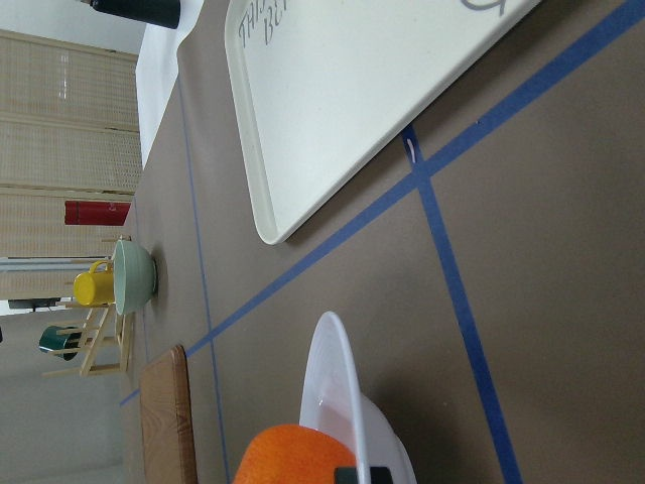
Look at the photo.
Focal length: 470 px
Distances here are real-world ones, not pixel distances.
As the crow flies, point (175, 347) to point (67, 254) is 132.0 centimeters.
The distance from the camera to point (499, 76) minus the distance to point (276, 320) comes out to -20.1 centimeters.
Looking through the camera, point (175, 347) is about 68.3 centimeters away.
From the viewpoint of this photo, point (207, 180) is 58.4 centimeters away.
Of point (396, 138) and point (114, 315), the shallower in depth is point (396, 138).
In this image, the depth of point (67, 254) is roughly 176.2 centimeters.
